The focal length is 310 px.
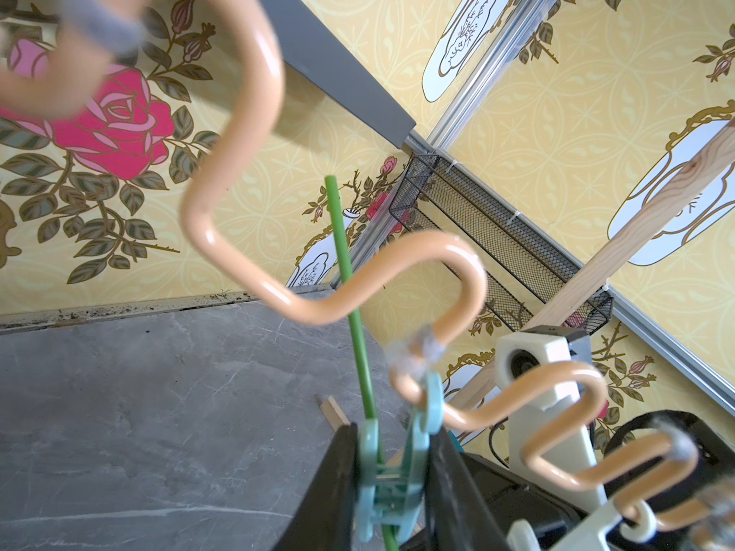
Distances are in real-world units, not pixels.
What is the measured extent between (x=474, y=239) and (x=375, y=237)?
256mm

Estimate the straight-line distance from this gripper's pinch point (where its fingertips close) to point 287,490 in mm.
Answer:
367

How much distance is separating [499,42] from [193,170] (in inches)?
24.90

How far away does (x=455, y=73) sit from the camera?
0.608 metres

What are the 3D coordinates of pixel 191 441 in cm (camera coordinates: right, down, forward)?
(-19.8, 17.6, 36.7)

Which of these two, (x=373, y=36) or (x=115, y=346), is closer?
(x=115, y=346)

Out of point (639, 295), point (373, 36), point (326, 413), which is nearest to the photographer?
point (373, 36)

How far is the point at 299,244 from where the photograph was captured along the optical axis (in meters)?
0.643

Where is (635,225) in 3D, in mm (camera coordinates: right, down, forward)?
(259, -46, 281)

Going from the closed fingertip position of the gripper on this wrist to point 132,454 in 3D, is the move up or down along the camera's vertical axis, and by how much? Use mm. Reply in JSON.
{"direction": "down", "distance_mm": 120}

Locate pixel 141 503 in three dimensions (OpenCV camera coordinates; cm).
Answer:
(-21.0, 20.0, 30.7)

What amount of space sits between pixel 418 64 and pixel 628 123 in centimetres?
40.2

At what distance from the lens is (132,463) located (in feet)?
1.060

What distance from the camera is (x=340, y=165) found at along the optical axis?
572 mm

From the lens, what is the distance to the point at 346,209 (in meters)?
0.675

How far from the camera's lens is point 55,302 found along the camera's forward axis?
1.295ft

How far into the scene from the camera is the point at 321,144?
1.665 feet

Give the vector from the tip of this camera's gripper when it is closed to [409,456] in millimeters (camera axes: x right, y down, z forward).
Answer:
(6, -1, -10)

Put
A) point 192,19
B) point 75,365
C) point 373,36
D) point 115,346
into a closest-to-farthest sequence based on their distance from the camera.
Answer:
point 192,19 → point 75,365 → point 115,346 → point 373,36

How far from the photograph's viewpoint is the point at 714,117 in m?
0.474

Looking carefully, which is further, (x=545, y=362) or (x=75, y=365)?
(x=75, y=365)

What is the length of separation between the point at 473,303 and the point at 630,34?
76.7 centimetres

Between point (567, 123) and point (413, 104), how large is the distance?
31.1 cm

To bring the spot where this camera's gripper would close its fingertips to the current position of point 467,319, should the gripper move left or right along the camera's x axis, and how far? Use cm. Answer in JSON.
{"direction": "right", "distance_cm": 2.2}

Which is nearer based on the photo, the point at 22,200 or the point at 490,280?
the point at 22,200

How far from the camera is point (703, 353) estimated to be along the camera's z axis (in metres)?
0.493

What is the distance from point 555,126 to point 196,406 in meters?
0.762
